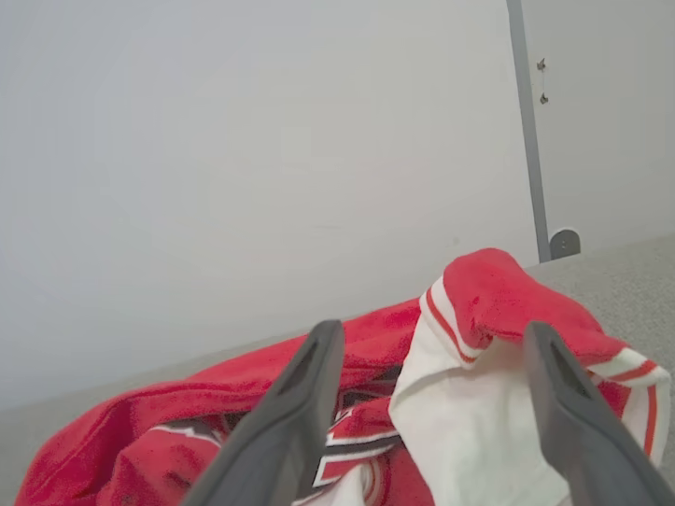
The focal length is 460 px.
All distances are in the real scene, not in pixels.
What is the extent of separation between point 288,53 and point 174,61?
0.355ft

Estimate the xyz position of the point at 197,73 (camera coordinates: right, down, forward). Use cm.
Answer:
(-13.4, -17.6, 48.4)

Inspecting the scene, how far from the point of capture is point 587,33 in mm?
488

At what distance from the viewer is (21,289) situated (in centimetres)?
59.6

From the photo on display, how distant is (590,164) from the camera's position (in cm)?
55.2

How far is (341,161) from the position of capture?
514 millimetres

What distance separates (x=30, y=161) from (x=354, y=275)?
35.2cm

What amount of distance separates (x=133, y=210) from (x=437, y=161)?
0.334m

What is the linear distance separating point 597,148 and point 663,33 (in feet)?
0.496

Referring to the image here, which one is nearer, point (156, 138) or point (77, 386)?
point (156, 138)

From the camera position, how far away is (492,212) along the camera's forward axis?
52.9 cm

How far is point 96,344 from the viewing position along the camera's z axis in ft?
2.052

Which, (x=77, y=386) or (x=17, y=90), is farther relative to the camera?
(x=77, y=386)

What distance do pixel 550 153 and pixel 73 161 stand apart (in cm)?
53.4

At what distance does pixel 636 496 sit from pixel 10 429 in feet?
1.581

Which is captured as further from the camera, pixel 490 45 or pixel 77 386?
pixel 77 386

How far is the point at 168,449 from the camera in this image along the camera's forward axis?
19.3cm

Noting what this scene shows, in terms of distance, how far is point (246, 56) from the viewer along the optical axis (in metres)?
0.475

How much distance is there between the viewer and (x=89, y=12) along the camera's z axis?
46.6cm

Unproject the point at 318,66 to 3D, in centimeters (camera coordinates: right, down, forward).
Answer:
(-1.7, -18.7, 47.6)

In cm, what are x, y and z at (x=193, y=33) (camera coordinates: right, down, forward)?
(-13.3, -20.8, 46.9)
